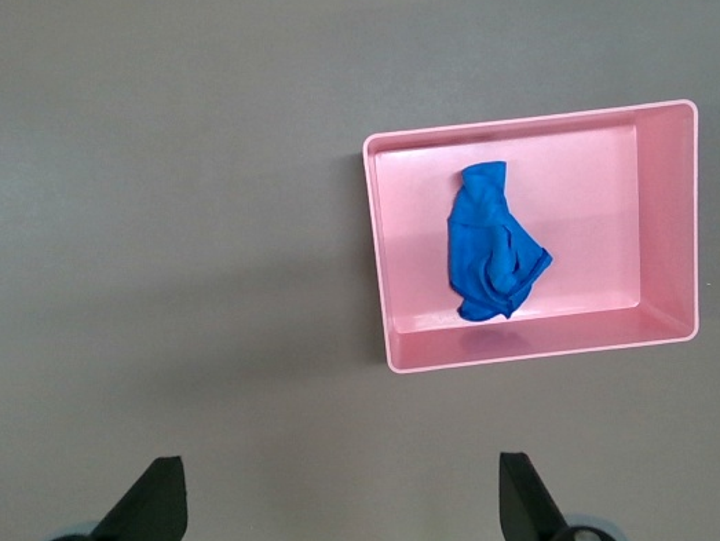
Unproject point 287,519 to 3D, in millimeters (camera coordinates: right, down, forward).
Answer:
(-95, 326, 697)

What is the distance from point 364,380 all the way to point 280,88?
35.5cm

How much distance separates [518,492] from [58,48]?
2.172 ft

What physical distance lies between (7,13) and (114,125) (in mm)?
158

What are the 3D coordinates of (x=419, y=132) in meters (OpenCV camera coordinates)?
(0.058, -0.133, 0.514)

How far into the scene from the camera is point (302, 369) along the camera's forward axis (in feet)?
2.150

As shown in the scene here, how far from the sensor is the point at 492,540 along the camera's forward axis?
695 millimetres

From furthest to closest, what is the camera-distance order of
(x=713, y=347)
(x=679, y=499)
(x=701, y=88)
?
(x=679, y=499) → (x=713, y=347) → (x=701, y=88)

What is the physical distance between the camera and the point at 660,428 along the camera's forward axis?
658 millimetres

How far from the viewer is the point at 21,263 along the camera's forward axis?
2.095 feet

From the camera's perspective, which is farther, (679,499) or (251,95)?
(679,499)

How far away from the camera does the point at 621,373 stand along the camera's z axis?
0.645m

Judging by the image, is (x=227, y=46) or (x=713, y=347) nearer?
(x=227, y=46)

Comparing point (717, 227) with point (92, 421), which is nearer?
point (717, 227)

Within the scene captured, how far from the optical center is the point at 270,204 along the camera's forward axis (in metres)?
0.617

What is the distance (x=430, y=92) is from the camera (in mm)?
588

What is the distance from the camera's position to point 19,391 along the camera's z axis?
2.202 ft

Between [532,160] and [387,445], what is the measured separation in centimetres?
38.9

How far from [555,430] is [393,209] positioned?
34.6 cm

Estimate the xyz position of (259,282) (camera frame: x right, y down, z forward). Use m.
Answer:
(-0.118, 0.015, 0.635)

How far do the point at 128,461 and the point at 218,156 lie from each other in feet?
1.330

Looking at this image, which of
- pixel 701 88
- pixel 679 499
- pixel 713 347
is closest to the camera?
pixel 701 88

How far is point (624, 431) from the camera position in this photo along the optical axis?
2.167 ft
